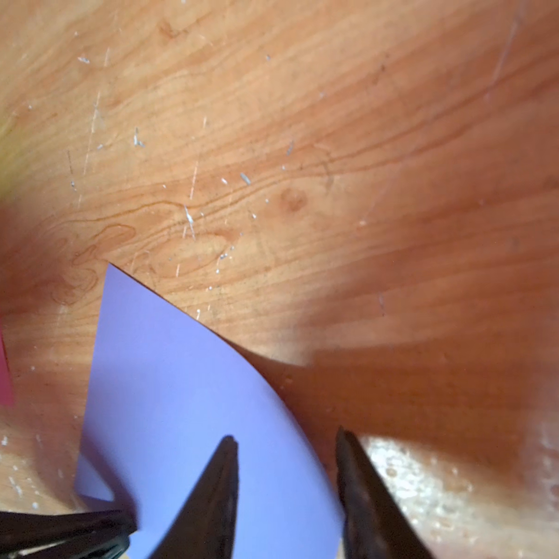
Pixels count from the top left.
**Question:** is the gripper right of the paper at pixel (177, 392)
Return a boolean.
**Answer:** true

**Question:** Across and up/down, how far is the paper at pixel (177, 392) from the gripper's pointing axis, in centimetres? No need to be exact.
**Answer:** 5 cm to the left; 2 cm down

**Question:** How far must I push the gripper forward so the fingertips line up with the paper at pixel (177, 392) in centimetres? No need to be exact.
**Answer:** 4 cm

